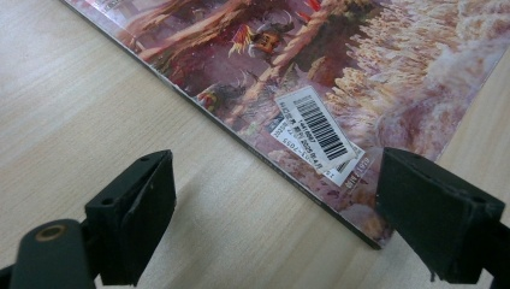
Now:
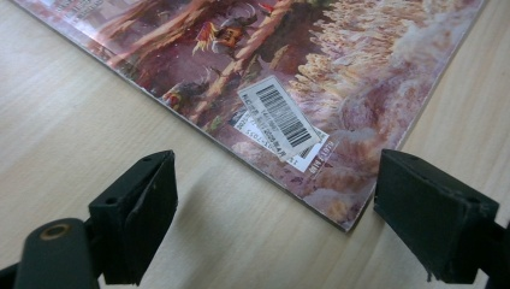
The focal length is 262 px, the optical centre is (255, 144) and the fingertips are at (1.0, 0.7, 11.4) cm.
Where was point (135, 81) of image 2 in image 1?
[168, 77]
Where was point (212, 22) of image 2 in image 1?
[248, 25]
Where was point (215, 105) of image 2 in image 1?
[252, 110]
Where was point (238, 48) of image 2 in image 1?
[275, 55]
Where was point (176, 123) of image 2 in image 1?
[205, 124]
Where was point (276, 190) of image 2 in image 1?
[308, 200]
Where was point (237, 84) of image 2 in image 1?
[274, 91]
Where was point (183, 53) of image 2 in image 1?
[219, 54]
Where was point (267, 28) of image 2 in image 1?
[304, 37]
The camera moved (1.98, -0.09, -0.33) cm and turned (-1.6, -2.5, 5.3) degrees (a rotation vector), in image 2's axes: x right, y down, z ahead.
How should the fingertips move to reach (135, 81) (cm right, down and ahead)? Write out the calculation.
Match in image 1: (168, 77)
Lens distortion: small
With the camera's turn undone = (168, 77) rotated by (1.6, 2.5, -5.3) degrees = (174, 78)
Shift in x = 174 - 135 = 39 px
Pixels from centre = 174 - 255 = -81 px
Depth = (focal length · move right - pixels from centre · move ahead) / shift = (262 · 1.98 - (-81) · (-0.33)) / 39 = (518.76 - 26.73) / 39 = 492.03 / 39 = 12.6 cm
Right of the camera = (x - centre x) · depth / focal length = (135 - 255) · 12.6 / 262 = -5.8 cm
Down from the camera = (y - centre y) · depth / focal length = (81 - 144) · 12.6 / 262 = -3.0 cm
From the fingertips = (right, down, depth) - fingertips = (-5.8, -3.0, 12.6) - (1.0, 0.7, 11.4) = (-6.8, -3.7, 1.2) cm
If I closed now, would that point be between the fingertips? no
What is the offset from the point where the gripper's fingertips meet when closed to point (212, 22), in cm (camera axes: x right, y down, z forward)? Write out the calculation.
Match in image 1: (248, 25)
Lens distortion: small
With the camera's turn undone = (248, 25) rotated by (1.6, 2.5, -5.3) degrees = (248, 17)
Shift in x = 248 - 212 = 36 px
Pixels from centre = 248 - 255 = -7 px
Depth = (focal length · move right - pixels from centre · move ahead) / shift = (262 · 1.98 - (-7) · (-0.33)) / 36 = (518.76 - 2.31) / 36 = 516.45 / 36 = 14.3 cm
Right of the camera = (x - centre x) · depth / focal length = (212 - 255) · 14.3 / 262 = -2.3 cm
Down from the camera = (y - centre y) · depth / focal length = (22 - 144) · 14.3 / 262 = -6.7 cm
From the fingertips = (right, down, depth) - fingertips = (-2.3, -6.7, 14.3) - (1.0, 0.7, 11.4) = (-3.3, -7.4, 2.9) cm
If I closed now, would that point be between the fingertips? no
